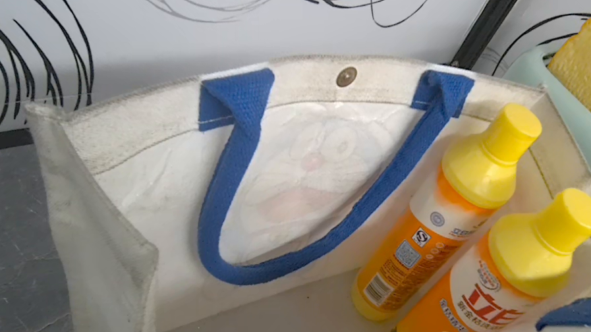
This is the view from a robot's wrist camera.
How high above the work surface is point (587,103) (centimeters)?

It's 16.2 cm up.

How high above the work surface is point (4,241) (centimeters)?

Its height is 0.0 cm.

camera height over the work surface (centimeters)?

It's 37.6 cm up.

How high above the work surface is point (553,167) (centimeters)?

It's 22.0 cm up.

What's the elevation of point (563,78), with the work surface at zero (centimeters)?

Its height is 16.2 cm.

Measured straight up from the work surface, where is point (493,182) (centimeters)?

Its height is 20.2 cm.

